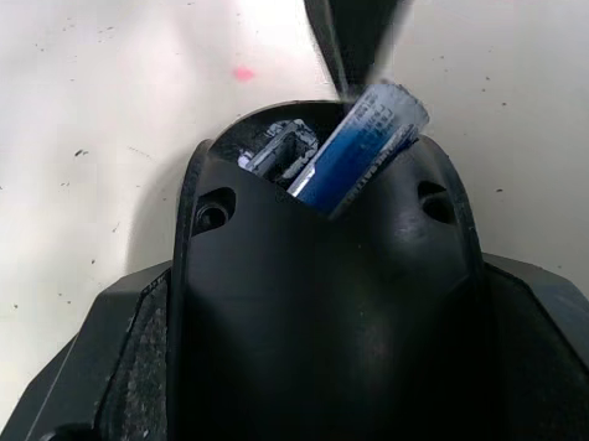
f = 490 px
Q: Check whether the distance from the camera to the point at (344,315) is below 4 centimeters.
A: no
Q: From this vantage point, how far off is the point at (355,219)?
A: 8.9 centimeters
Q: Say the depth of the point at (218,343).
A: 8.0 centimeters
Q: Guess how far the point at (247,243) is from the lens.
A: 8.8 centimeters
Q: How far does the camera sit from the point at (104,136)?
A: 13.2 centimeters
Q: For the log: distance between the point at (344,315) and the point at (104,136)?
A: 8.7 centimeters
